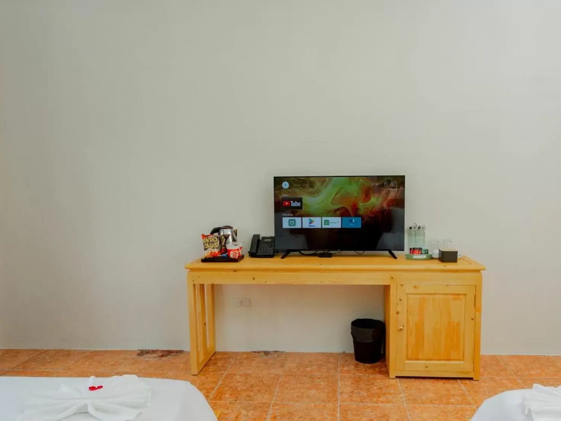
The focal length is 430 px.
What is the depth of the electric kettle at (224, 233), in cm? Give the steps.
Edge pixels: (210, 233), (237, 233)
Physical size parallel to the image plane ~ 20.1 cm
Size in the image = 237 - 210 = 27 px
Distance = focal length * physical size / size in the image = 430 * 20.1 / 27 = 320.1 cm
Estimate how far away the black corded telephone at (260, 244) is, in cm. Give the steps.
Edge pixels: (248, 252), (274, 252)
Physical size parallel to the image plane ~ 20.4 cm
Size in the image = 274 - 248 = 26 px
Distance = focal length * physical size / size in the image = 430 * 20.4 / 26 = 337.4 cm
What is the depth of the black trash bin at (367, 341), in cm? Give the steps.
Edge pixels: (367, 318), (367, 363)
Physical size parallel to the image plane ~ 34.4 cm
Size in the image = 363 - 318 = 45 px
Distance = focal length * physical size / size in the image = 430 * 34.4 / 45 = 328.7 cm
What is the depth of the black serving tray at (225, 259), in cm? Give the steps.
Edge pixels: (201, 259), (243, 258)
Physical size parallel to the image plane ~ 30.0 cm
Size in the image = sqrt((243 - 201)**2 + (259 - 258)**2) = 42 px
Distance = focal length * physical size / size in the image = 430 * 30.0 / 42 = 307.1 cm
